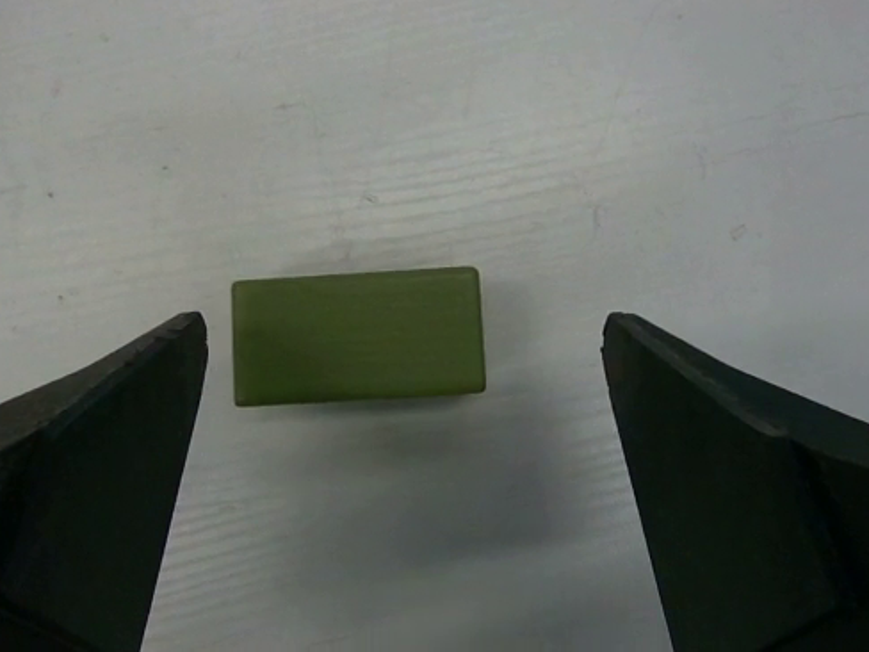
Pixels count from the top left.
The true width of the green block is 28 millimetres.
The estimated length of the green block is 57 millimetres.
